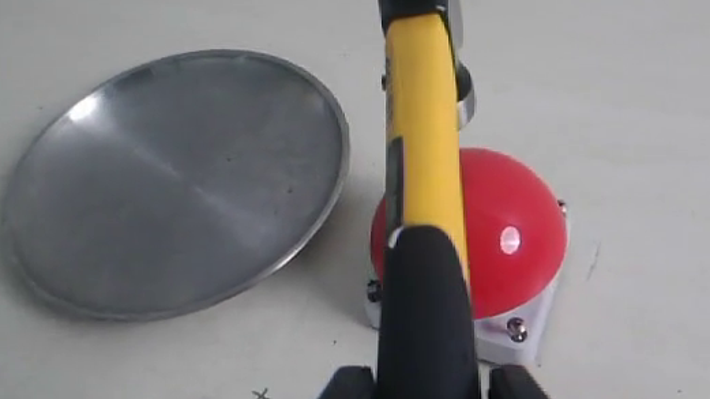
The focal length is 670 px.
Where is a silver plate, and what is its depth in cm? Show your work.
Position in the image: (188, 177)
Edge pixels: (17, 265), (337, 104)
Size in pixels = √((337 − 17)² + (265 − 104)²) = 358 px
Real size ≈ 19.8 cm
Distance from the camera = focal length × real size / size in pixels = 670 × 19.8 / 358 = 37.1 cm
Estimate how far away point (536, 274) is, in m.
0.295
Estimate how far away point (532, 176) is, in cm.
31.7
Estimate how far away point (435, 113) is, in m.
0.141
